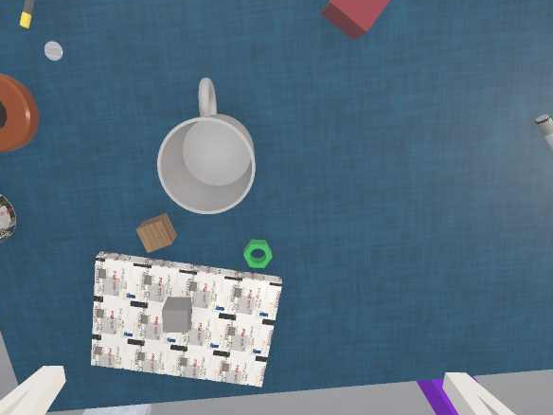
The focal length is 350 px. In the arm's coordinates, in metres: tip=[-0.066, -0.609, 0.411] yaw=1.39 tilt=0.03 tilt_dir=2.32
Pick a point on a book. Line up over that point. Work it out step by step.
Book: pixel (216, 322)
Spot straight below the gripper: (250, 158)
Offset right in the image ≈ -0.046 m
Offset up in the image ≈ -0.221 m
Image right, in the arm's axes = (cos(yaw), sin(yaw)) = (cos(1.39), sin(1.39)) = (0.180, 0.984)
Image up, in the arm's axes = (-sin(yaw), cos(yaw)) = (-0.984, 0.180)
Move = offset right × image right + offset up × image up = -0.046 × (0.180, 0.984) + (-0.221) × (-0.984, 0.180) = (0.209, -0.085) m
New position = tip + move = (-0.066, -0.609) + (0.209, -0.085) = (0.143, -0.694) m
Length of the move = √(0.209² + (-0.085)²) = 0.226 m
Lined up before the move (within 0.02 m)? 0.226 ≥ 0.02, so no
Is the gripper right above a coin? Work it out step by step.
Coin: pixel (53, 50)
Spot straight below the gripper: (250, 158)
Offset right in the image ≈ -0.226 m
Offset up in the image ≈ 0.121 m
Image right, in the arm's axes = (cos(yaw), sin(yaw)) = (cos(1.39), sin(1.39)) = (0.180, 0.984)
Image up, in the arm's axes = (-sin(yaw), cos(yaw)) = (-0.984, 0.180)
Move = offset right × image right + offset up × image up = -0.226 × (0.180, 0.984) + 0.121 × (-0.984, 0.180) = (-0.160, -0.201) m
New position = tip + move = (-0.066, -0.609) + (-0.160, -0.201) = (-0.226, -0.810) m
Length of the move = √((-0.160)² + (-0.201)²) = 0.257 m
Lined up (within 0.02 m)? 0.257 ≥ 0.02, so no
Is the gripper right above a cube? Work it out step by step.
Cube: pixel (359, 3)
Spot straight below the gripper: (250, 158)
Offset right in the image ≈ 0.106 m
Offset up in the image ≈ 0.160 m
Image right, in the arm's axes = (cos(yaw), sin(yaw)) = (cos(1.39), sin(1.39)) = (0.180, 0.984)
Image up, in the arm's axes = (-sin(yaw), cos(yaw)) = (-0.984, 0.180)
Move = offset right × image right + offset up × image up = 0.106 × (0.180, 0.984) + 0.160 × (-0.984, 0.180) = (-0.138, 0.133) m
New position = tip + move = (-0.066, -0.609) + (-0.138, 0.133) = (-0.204, -0.476) m
Length of the move = √((-0.138)² + 0.133²) = 0.192 m
Lined up (within 0.02 m)? 0.192 ≥ 0.02, so no
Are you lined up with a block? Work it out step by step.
Block: pixel (156, 233)
Spot straight below the gripper: (250, 158)
Offset right in the image ≈ -0.114 m
Offset up in the image ≈ -0.088 m
Image right, in the arm's axes = (cos(yaw), sin(yaw)) = (cos(1.39), sin(1.39)) = (0.180, 0.984)
Image up, in the arm's axes = (-sin(yaw), cos(yaw)) = (-0.984, 0.180)
Move = offset right × image right + offset up × image up = -0.114 × (0.180, 0.984) + (-0.088) × (-0.984, 0.180) = (0.066, -0.128) m
New position = tip + move = (-0.066, -0.609) + (0.066, -0.128) = (0.000, -0.737) m
Length of the move = √(0.066² + (-0.128)²) = 0.144 m
Lined up (within 0.02 m)? 0.144 ≥ 0.02, so no
